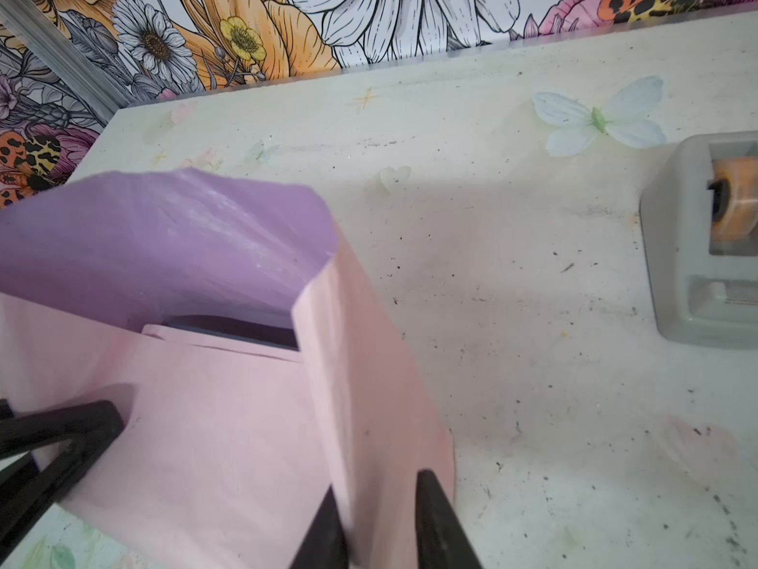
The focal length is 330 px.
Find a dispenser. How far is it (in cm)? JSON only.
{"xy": [718, 241], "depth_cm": 19.1}
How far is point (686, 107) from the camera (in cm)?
27.3
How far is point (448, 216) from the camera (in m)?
0.297
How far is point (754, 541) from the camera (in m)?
0.164
